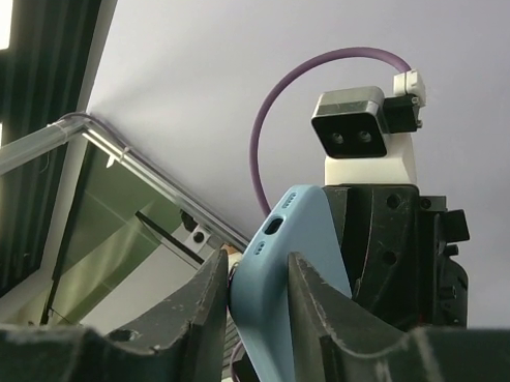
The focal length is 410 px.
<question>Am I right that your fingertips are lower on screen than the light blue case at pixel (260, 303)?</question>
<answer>No.</answer>
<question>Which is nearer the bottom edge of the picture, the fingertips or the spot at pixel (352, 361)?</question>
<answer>The spot at pixel (352, 361).</answer>
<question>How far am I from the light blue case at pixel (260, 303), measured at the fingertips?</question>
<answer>0.019 m.</answer>
